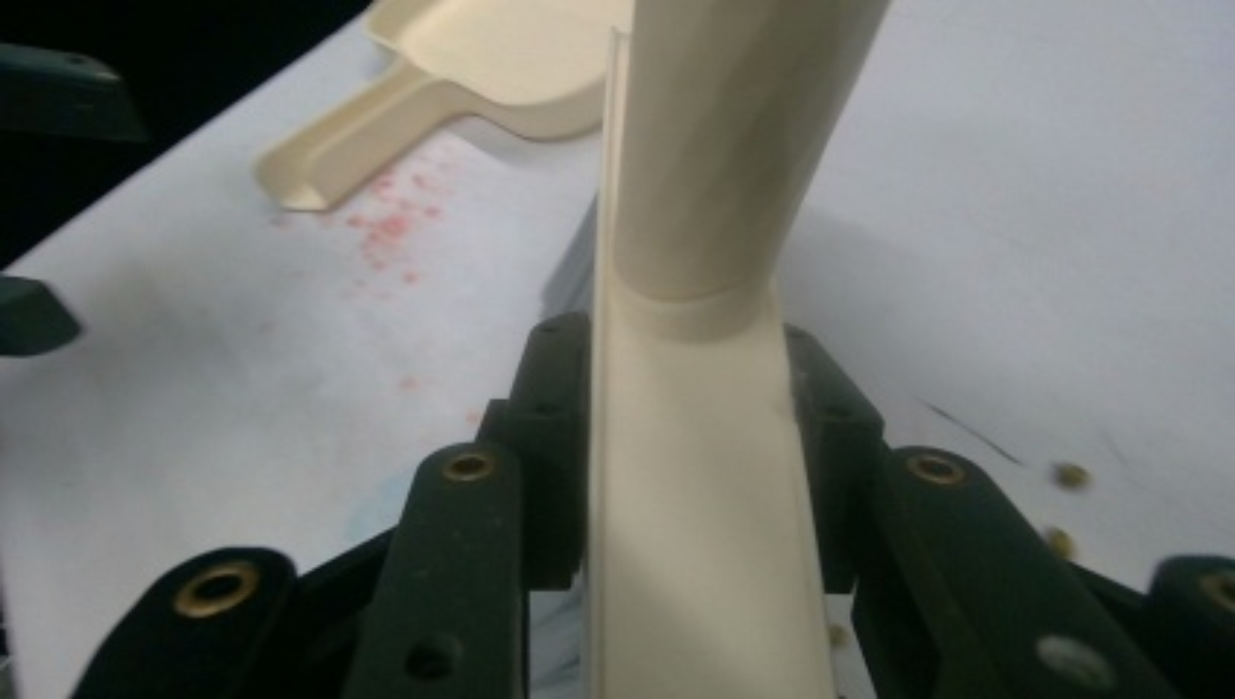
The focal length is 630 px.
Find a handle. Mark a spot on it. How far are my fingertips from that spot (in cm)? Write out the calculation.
Where the fingertips would meet: at (666, 397), depth ≈ 11.2 cm
Handle: at (310, 170), depth ≈ 24.9 cm
Forward = object depth - fingertip depth = 24.9 - 11.2 = 13.7 cm
Right of the fingertips ≈ -13.0 cm
Down from the fingertips ≈ -8.0 cm
Straight-line distance = sqrt(forward^2 + right^2 + down^2) = sqrt(13.7^2 + (-13.0)^2 + (-8.0)^2) = 20.5 cm
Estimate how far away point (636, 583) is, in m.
0.072
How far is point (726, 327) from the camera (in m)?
0.094
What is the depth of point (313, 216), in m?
0.259
